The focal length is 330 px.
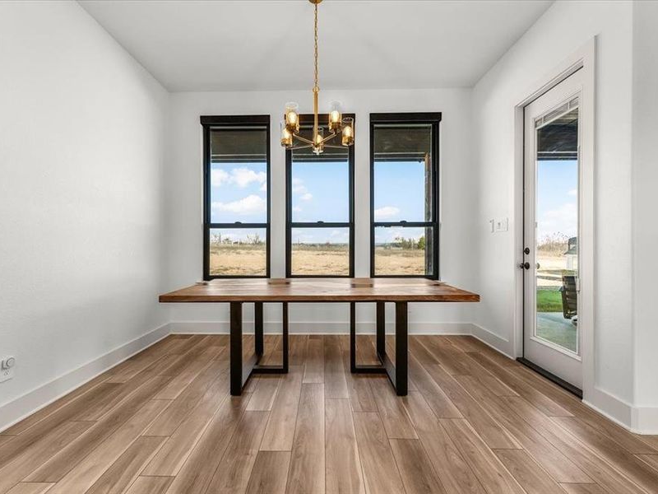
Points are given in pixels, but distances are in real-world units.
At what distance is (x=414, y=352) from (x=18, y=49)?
3877mm

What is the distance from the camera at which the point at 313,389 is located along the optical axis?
2429mm

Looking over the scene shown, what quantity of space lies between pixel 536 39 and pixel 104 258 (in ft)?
13.6

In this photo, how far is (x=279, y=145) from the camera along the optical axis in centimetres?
397

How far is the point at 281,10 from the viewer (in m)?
2.63

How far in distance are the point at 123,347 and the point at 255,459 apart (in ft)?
6.91

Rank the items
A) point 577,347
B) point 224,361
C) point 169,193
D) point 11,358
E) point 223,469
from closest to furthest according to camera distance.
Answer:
point 223,469 < point 11,358 < point 577,347 < point 224,361 < point 169,193

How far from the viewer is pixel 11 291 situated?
1.92 meters

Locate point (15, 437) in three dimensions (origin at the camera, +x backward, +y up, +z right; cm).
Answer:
(-176, -107, -176)

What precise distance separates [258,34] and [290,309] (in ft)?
9.44

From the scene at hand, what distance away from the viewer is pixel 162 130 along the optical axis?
12.5 ft

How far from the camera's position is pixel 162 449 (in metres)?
1.67

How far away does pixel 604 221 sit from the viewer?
2.16 metres

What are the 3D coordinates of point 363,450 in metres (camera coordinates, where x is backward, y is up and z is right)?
(-1.70, -1.05, 0.18)

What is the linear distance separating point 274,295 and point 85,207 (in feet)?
5.71

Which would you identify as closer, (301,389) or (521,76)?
(301,389)

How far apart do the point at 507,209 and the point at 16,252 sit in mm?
3929

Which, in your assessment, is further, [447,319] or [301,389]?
[447,319]

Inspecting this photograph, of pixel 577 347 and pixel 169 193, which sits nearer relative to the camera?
pixel 577 347

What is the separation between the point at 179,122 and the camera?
4.00 m

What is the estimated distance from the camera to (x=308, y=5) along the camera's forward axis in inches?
101

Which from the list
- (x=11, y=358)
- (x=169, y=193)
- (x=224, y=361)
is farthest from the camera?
(x=169, y=193)

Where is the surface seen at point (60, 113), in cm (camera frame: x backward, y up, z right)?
(-230, 97, -195)
